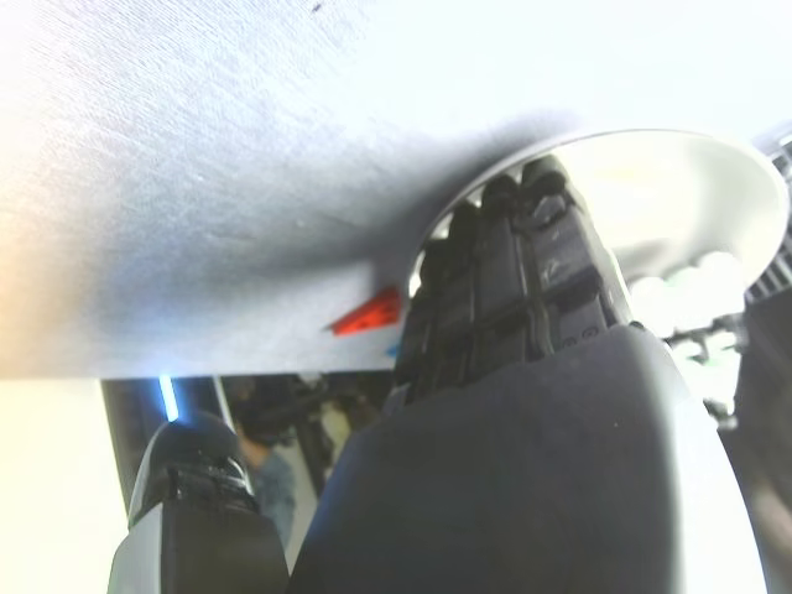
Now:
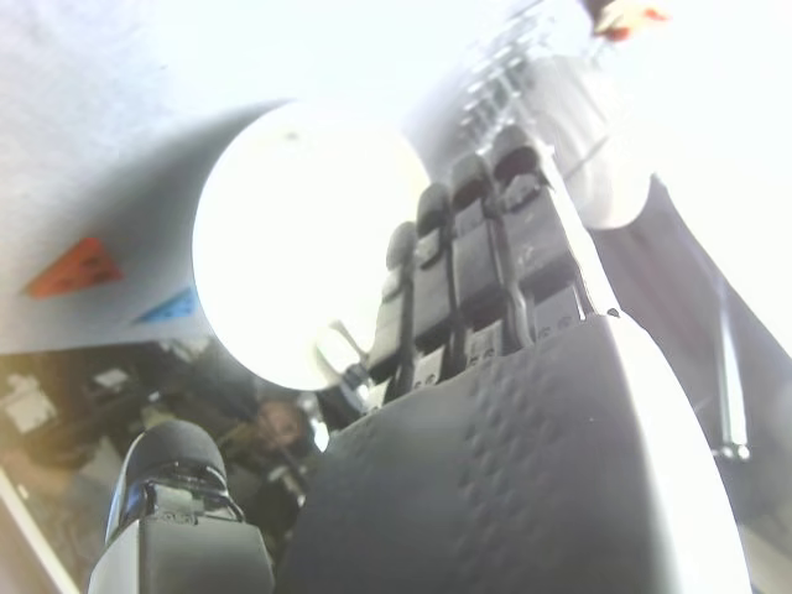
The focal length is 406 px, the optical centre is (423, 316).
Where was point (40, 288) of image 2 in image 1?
[341, 328]
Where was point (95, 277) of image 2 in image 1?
[382, 321]
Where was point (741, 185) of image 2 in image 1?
out of view
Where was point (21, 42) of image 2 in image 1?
[442, 123]
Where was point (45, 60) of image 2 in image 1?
[450, 138]
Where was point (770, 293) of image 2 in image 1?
out of view
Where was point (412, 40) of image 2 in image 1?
[763, 99]
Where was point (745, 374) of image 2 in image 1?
out of view
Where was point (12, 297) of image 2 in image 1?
[319, 331]
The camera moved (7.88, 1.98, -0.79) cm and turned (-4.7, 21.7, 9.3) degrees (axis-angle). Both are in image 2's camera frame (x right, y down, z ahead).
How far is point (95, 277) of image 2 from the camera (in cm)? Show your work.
Match in image 1: (382, 321)
Lens distortion: small
Corrected for the turn = (382, 321) rotated by (4.7, -21.7, -9.3) degrees = (211, 307)
Shift in x = 211 - 95 = 116 px
Pixels from centre = 211 - 423 = -212 px
Depth = (focal length * move right - pixels from centre * move ahead) / shift = (406 * 7.88 - (-212) * (-0.79)) / 116 = (3199.28 - 167.48) / 116 = 3031.8 / 116 = 26.1 cm
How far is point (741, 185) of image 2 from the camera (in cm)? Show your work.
Match in image 1: out of view, so can't triangulate
Estimated depth ~ 44.5 cm
